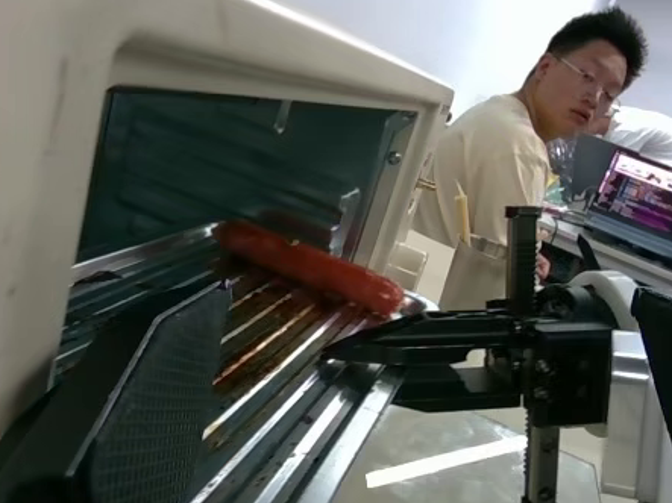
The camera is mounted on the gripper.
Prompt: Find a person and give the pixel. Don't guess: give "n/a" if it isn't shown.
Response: (511, 188)

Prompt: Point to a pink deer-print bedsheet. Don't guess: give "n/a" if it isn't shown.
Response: n/a

